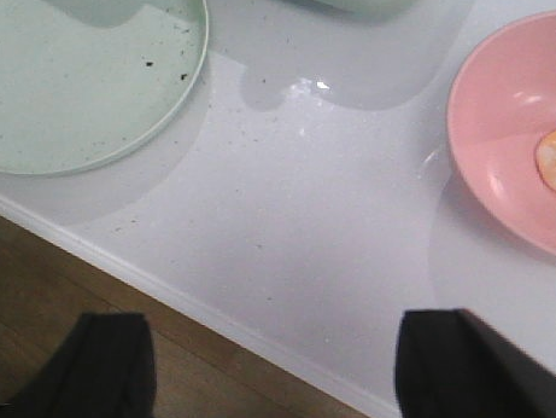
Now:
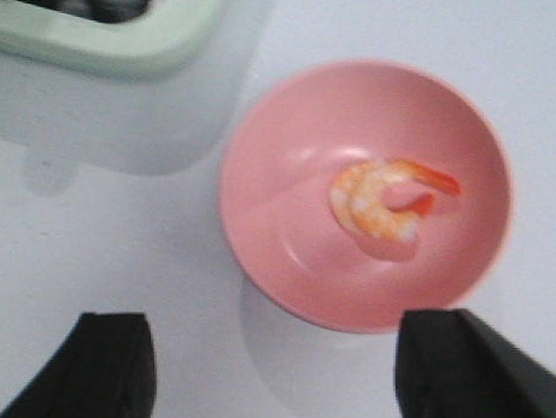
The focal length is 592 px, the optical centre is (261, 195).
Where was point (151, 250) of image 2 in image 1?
[348, 173]
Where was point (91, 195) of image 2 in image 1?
[299, 114]
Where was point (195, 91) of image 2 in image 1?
[409, 38]
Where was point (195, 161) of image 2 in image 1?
[401, 100]
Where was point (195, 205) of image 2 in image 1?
[396, 140]
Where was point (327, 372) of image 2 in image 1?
[511, 318]
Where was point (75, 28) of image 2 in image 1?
out of view
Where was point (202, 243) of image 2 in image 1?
[398, 175]
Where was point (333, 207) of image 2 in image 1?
[540, 163]
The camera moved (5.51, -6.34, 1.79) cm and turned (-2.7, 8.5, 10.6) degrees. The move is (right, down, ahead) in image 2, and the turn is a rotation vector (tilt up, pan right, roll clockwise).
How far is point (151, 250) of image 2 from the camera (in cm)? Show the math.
In image 1: (348, 173)
Lens distortion: small
Corrected for the turn = (348, 173) rotated by (2.7, -8.5, -10.6) degrees = (252, 138)
Disparity in y = 138 - 250 = -112 px
Pixels from centre = 138 - 195 = -57 px
Depth = (focal length * move down - pixels from centre * move ahead) / disparity = (592 * (-6.34) - (-57) * 1.79) / (-112) = (-3753.28 - (-102.03)) / (-112) = -3651.25 / (-112) = 32.6 cm
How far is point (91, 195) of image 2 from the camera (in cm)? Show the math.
In image 1: (299, 114)
Lens distortion: small
Corrected for the turn = (299, 114) rotated by (2.7, -8.5, -10.6) degrees = (193, 88)
Disparity in y = 88 - 195 = -107 px
Pixels from centre = 88 - 195 = -107 px
Depth = (focal length * move down - pixels from centre * move ahead) / disparity = (592 * (-6.34) - (-107) * 1.79) / (-107) = (-3753.28 - (-191.53)) / (-107) = -3561.75 / (-107) = 33.3 cm
